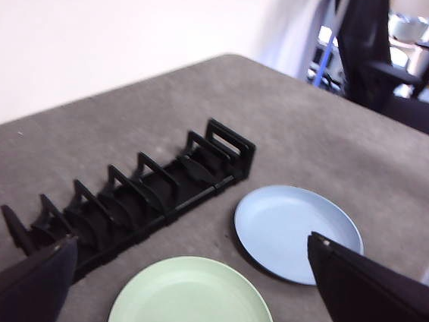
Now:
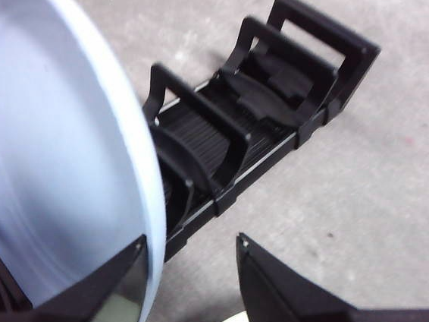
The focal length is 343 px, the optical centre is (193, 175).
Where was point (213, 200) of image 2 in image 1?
[164, 216]
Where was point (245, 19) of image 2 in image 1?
[189, 132]
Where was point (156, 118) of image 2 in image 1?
[140, 178]
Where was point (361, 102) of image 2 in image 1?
[259, 174]
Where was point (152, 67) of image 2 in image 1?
[138, 154]
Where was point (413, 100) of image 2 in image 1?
[291, 173]
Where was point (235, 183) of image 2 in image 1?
[177, 208]
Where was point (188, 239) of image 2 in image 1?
[151, 235]
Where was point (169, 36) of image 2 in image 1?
[154, 139]
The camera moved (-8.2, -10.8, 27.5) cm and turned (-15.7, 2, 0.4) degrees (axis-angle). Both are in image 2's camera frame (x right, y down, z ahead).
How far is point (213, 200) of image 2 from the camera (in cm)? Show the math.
Same point in image 1: (164, 216)
Lens distortion: small
Without the rotation = (164, 216) rotated by (15.7, -2, -0.4) degrees = (152, 122)
Shift in y = 122 - 200 = -78 px
Pixels from centre = 122 - 175 = -53 px
Depth = (focal length × move down - pixels from centre × move ahead) / shift = (343 × (-10.8) - (-53) × 27.5) / (-78) = (-3704.4 - (-1457.5)) / (-78) = -2246.9 / (-78) = 28.8 cm
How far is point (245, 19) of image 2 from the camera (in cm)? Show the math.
Same point in image 1: (189, 132)
Lens distortion: small
Without the rotation = (189, 132) rotated by (15.7, -2, -0.4) degrees = (175, 30)
Shift in x = 175 - 245 = -70 px
Pixels from centre = 175 - 193 = -18 px
Depth = (focal length × move right - pixels from centre × move ahead) / shift = (343 × (-8.2) - (-18) × 27.5) / (-70) = (-2812.6 - (-495)) / (-70) = -2317.6 / (-70) = 33.1 cm
